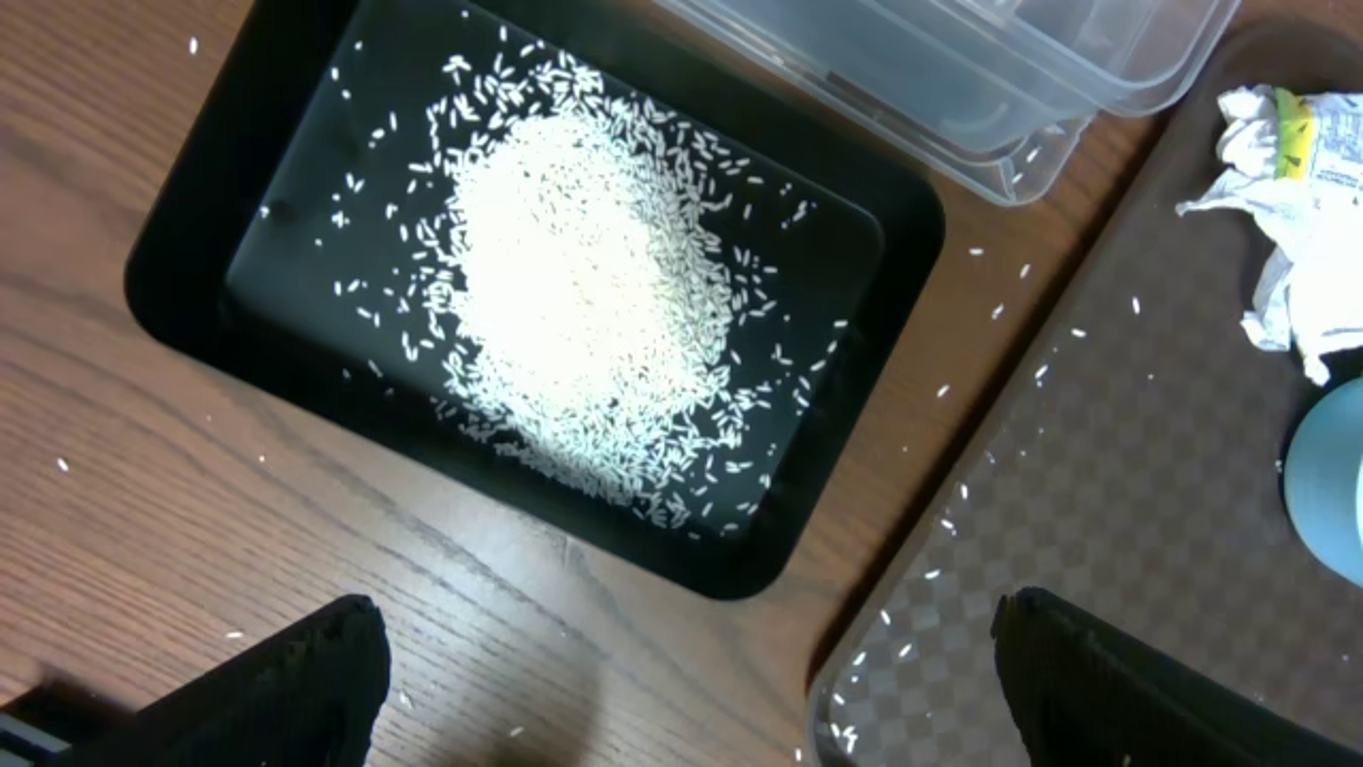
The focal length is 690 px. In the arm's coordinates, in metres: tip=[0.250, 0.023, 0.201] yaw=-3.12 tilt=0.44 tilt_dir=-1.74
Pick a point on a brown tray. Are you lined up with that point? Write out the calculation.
Brown tray: at (1119, 512)
Going straight down, the gripper lands at: (638, 451)
Offset right in the image ~ 0.223 m
Offset up in the image ~ -0.028 m
Image right, in the arm's axes = (cos(yaw), sin(yaw)) = (cos(-3.12), sin(-3.12)) = (-1.000, -0.022)
Image up, in the arm's axes = (-sin(yaw), cos(yaw)) = (0.022, -1.000)
Move = offset right * image right + offset up * image up = 0.223 * (-1.000, -0.022) + (-0.028) * (0.022, -1.000) = (-0.224, 0.023) m
New position = tip + move = (0.250, 0.023) + (-0.224, 0.023) = (0.026, 0.046) m
Length of the move = sqrt((-0.224)**2 + 0.023**2) = 0.225 m
Lined up (within 0.02 m)? 0.225 >= 0.02, so no
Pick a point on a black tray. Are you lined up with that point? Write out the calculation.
Black tray: at (235, 301)
Going straight down, the gripper lands at: (638, 451)
Offset right in the image ~ -0.171 m
Offset up in the image ~ 0.062 m
Image right, in the arm's axes = (cos(yaw), sin(yaw)) = (cos(-3.12), sin(-3.12)) = (-1.000, -0.022)
Image up, in the arm's axes = (-sin(yaw), cos(yaw)) = (0.022, -1.000)
Move = offset right * image right + offset up * image up = -0.171 * (-1.000, -0.022) + 0.062 * (0.022, -1.000) = (0.172, -0.058) m
New position = tip + move = (0.250, 0.023) + (0.172, -0.058) = (0.422, -0.035) m
Length of the move = sqrt(0.172**2 + (-0.058)**2) = 0.182 m
Lined up (within 0.02 m)? 0.182 >= 0.02, so no
